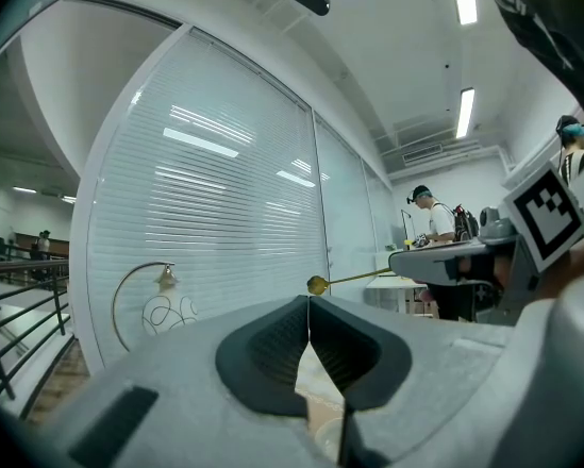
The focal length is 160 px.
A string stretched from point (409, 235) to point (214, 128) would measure 3182 millimetres.
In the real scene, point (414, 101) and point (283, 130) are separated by 2636 millimetres, point to point.
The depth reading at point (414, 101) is 1651 millimetres.
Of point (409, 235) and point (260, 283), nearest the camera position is point (260, 283).
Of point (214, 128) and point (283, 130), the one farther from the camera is point (283, 130).
